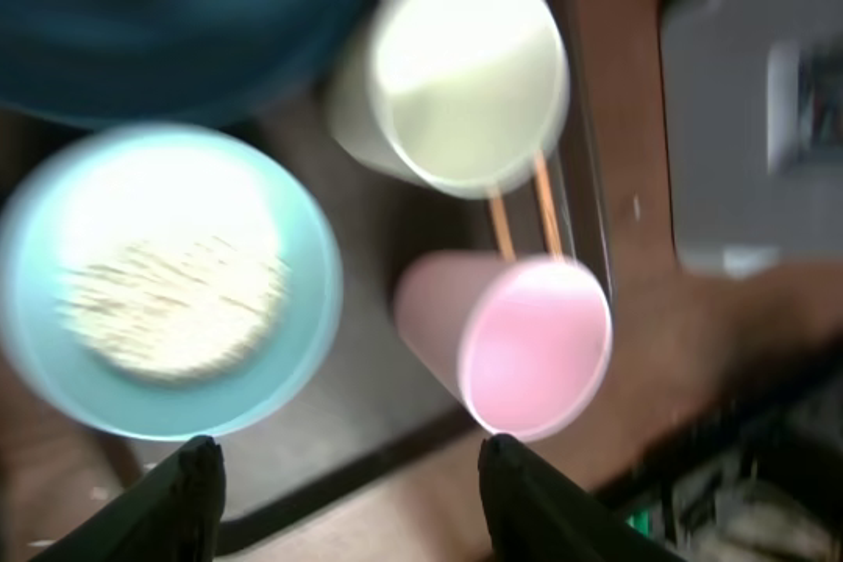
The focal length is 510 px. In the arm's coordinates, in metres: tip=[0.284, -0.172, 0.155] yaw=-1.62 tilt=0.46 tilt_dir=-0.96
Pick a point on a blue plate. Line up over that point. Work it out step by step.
Blue plate: pixel (96, 63)
Going straight down, the gripper lands at: (226, 301)
Gap right in the image: about -0.047 m
Gap up in the image: about 0.099 m
Image right, in the arm's axes = (cos(yaw), sin(yaw)) = (cos(-1.62), sin(-1.62)) = (-0.049, -0.999)
Image up, in the arm's axes = (-sin(yaw), cos(yaw)) = (0.999, -0.049)
Move = gap right * image right + gap up * image up = -0.047 * (-0.049, -0.999) + 0.099 * (0.999, -0.049) = (0.101, 0.042) m
New position = tip + move = (0.284, -0.172) + (0.101, 0.042) = (0.385, -0.130) m
Length of the move = sqrt(0.101^2 + 0.042^2) = 0.109 m
Lined up before moving (within 0.02 m)? 0.109 >= 0.02, so no
